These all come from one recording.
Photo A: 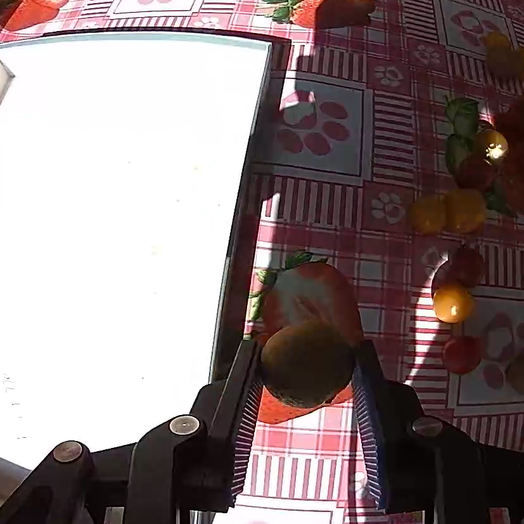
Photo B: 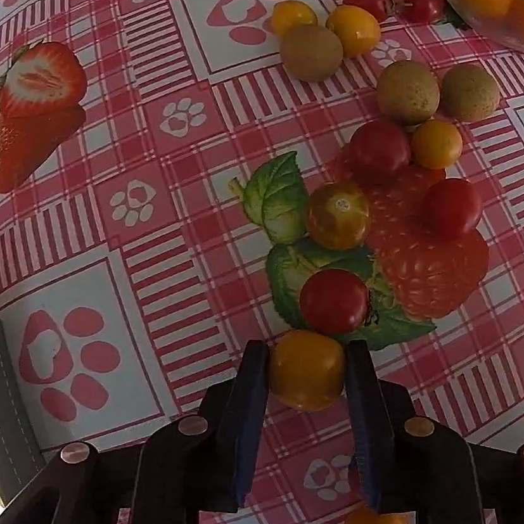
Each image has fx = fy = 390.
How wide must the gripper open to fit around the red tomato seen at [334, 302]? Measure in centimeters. 2.2
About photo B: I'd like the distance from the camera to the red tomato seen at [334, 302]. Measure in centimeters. 12.1
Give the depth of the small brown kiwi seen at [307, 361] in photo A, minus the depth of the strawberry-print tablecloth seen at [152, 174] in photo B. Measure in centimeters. -3.2
